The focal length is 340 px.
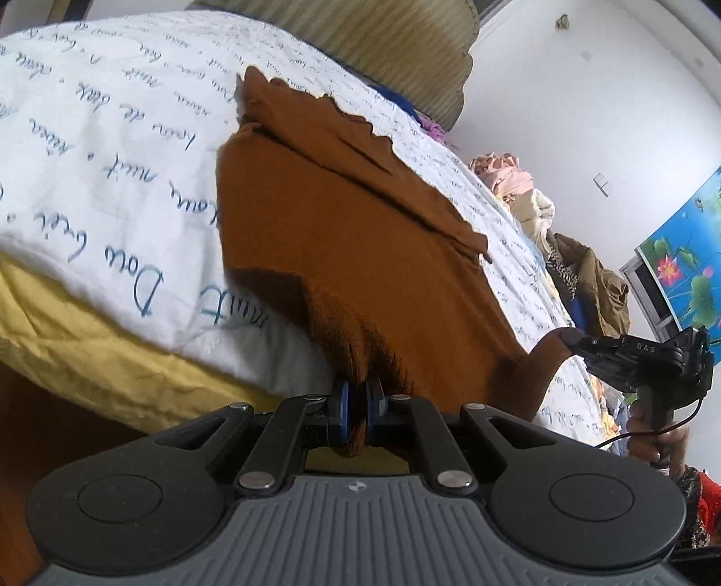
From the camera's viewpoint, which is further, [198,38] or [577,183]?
[577,183]

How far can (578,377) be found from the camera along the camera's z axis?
572 mm

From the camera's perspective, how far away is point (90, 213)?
12.6 centimetres

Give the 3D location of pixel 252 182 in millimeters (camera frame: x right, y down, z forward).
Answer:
(-77, -88, 232)

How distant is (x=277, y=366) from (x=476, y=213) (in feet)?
2.306

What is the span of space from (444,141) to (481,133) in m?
1.292

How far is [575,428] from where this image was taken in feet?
1.447

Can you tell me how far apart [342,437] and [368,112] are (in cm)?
75.7

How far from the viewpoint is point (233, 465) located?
6.7cm

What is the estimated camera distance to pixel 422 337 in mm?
265

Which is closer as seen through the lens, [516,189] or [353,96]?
[353,96]

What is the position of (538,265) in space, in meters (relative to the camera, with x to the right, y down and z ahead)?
(0.523, -0.100, 0.858)

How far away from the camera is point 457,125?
7.997 ft

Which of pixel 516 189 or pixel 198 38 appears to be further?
pixel 516 189

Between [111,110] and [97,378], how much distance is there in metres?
0.190

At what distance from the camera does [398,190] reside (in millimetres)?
419

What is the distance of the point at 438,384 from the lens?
9.59 inches
